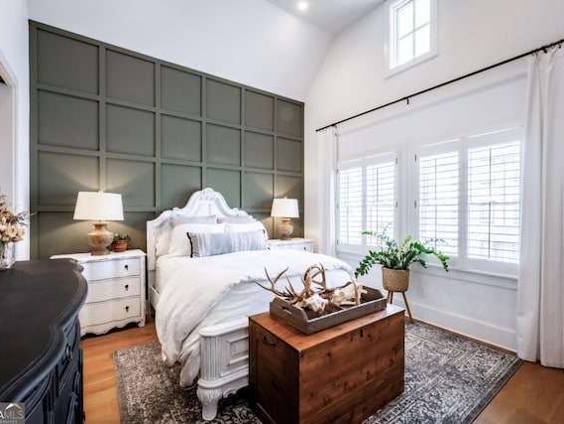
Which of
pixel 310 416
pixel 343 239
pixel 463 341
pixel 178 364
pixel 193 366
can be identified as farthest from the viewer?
pixel 343 239

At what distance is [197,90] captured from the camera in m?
3.76

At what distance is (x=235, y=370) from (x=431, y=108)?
3.16 metres

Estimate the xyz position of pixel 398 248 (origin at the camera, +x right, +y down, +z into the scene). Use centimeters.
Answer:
(135, 42, 326)

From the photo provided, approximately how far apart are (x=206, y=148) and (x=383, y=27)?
2736mm

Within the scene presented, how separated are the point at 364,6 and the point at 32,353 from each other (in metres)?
4.50

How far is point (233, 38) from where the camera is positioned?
3.68 meters

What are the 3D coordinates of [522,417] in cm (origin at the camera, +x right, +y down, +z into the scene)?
(143, 122, 169)

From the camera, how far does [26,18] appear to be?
8.81ft

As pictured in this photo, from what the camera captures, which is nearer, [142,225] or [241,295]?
[241,295]

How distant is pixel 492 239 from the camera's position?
264 cm

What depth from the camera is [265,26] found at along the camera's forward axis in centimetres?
374

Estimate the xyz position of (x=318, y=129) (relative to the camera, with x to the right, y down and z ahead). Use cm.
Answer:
(58, -131, 447)

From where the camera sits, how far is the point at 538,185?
2.28 metres

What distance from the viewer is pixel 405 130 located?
10.9 ft

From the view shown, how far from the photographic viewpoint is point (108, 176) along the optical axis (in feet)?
10.5

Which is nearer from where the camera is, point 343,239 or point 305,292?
point 305,292

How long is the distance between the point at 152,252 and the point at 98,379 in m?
1.44

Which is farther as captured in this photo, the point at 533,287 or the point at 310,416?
the point at 533,287

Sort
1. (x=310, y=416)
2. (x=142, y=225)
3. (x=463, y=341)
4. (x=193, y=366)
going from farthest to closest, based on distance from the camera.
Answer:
1. (x=142, y=225)
2. (x=463, y=341)
3. (x=193, y=366)
4. (x=310, y=416)

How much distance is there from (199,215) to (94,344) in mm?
1701

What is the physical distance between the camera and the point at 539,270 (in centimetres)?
227

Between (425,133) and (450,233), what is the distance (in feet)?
3.69
